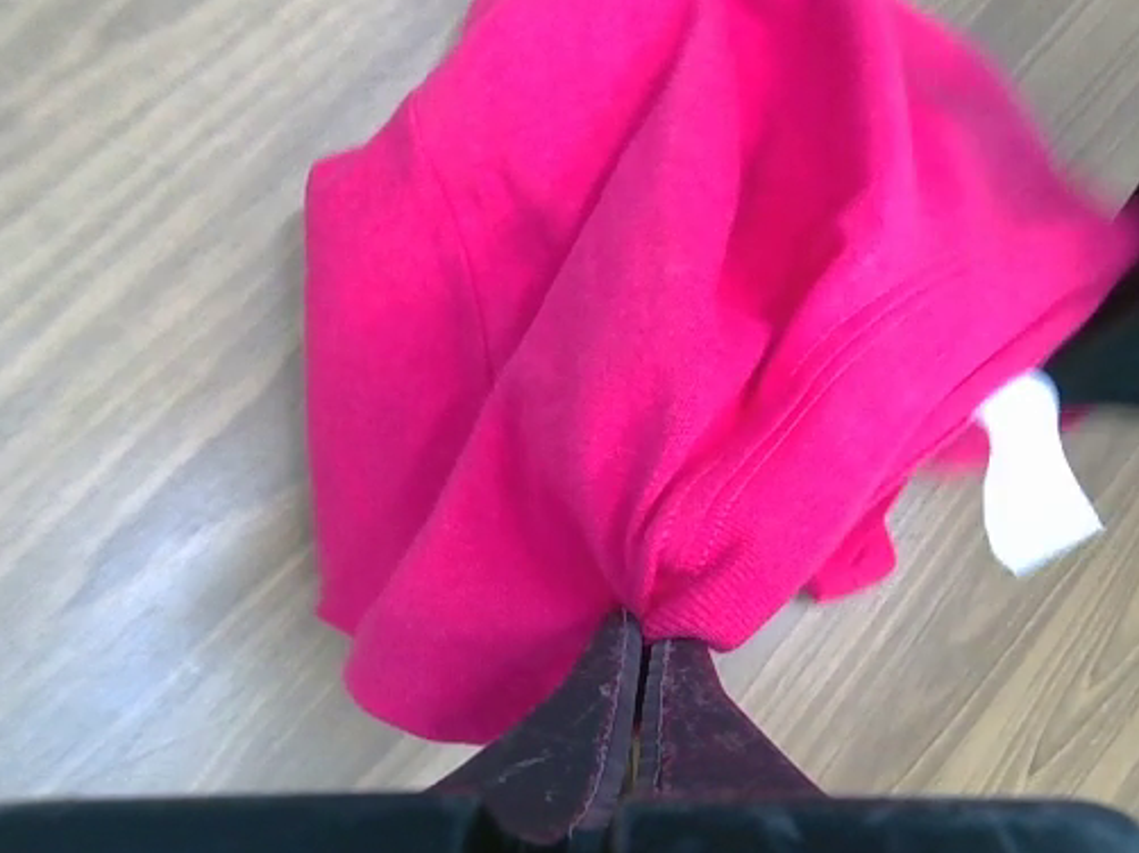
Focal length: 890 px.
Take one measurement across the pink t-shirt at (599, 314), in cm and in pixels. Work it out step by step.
Physical size ≈ 20.5 cm
Edge pixels: (390, 121), (882, 577)
Apparent size = √((882 - 390)² + (577 - 121)²) = 671 px
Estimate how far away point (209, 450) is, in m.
0.233
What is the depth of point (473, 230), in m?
0.220
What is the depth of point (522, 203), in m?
0.219
